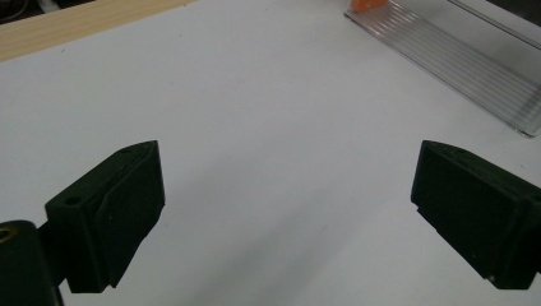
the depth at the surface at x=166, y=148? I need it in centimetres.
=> 22.6 cm
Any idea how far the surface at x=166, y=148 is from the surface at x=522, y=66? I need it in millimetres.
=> 418 mm
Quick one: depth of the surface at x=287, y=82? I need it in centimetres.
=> 28.3 cm
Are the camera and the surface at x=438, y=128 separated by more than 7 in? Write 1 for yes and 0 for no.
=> 1
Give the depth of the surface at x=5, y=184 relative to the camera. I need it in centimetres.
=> 19.6 cm
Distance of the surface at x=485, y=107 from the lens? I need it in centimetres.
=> 29.0 cm
